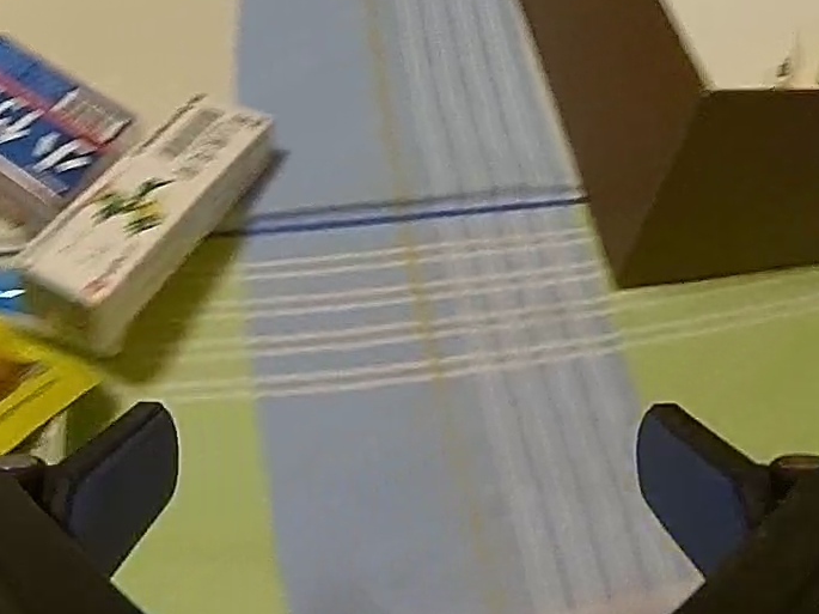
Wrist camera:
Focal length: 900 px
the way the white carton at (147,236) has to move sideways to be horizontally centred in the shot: right.
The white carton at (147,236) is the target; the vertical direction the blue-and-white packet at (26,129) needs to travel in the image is down.
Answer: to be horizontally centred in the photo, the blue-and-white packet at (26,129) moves right.
